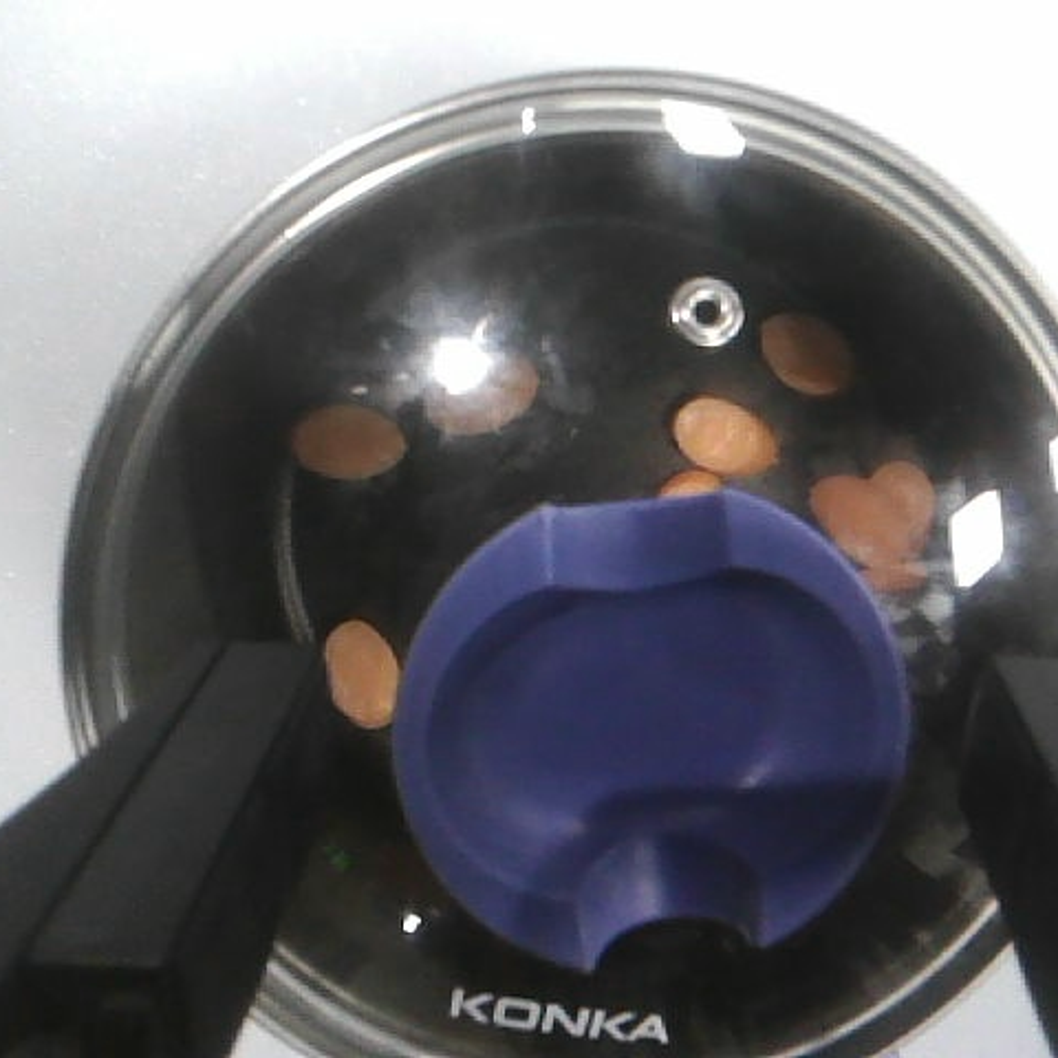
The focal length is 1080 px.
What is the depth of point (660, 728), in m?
0.132
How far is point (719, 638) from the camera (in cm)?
13.0
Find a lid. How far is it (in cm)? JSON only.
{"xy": [571, 292], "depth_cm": 24.8}
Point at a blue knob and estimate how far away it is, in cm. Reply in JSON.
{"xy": [651, 726], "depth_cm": 13.2}
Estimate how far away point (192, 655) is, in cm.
10.1
